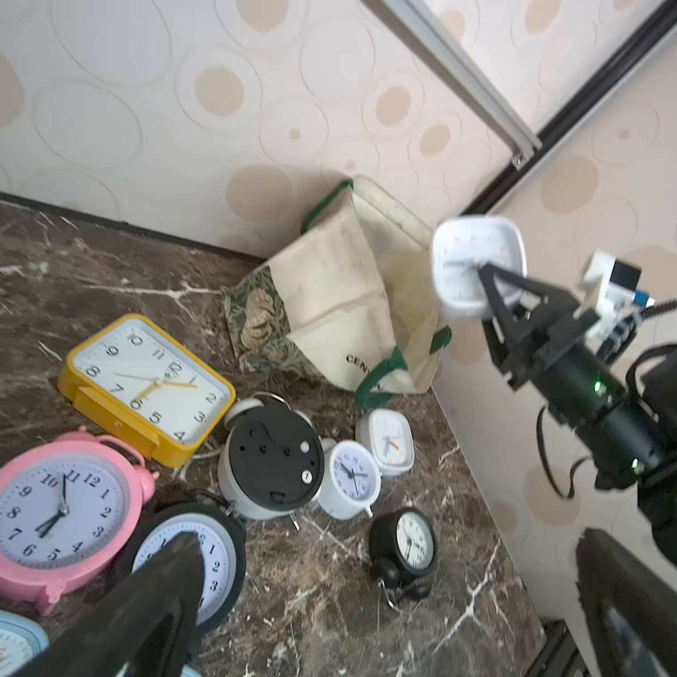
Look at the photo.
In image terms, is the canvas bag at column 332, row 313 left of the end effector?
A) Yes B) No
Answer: A) Yes
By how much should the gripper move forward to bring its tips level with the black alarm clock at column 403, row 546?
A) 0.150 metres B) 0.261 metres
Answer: B) 0.261 metres
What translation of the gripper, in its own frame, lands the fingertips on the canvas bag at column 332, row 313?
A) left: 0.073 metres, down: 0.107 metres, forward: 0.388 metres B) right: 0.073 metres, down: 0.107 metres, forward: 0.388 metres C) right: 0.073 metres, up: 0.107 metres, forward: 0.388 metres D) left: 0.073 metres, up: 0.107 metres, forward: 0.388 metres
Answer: A) left: 0.073 metres, down: 0.107 metres, forward: 0.388 metres
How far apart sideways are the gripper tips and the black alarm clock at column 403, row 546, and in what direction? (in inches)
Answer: Right: 0.7 inches.
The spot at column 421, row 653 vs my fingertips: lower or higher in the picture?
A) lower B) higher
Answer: A) lower
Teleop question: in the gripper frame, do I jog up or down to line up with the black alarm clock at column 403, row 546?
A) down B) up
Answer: A) down
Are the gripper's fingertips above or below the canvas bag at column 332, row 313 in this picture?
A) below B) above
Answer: A) below
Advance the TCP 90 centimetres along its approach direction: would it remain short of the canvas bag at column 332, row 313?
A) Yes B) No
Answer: B) No
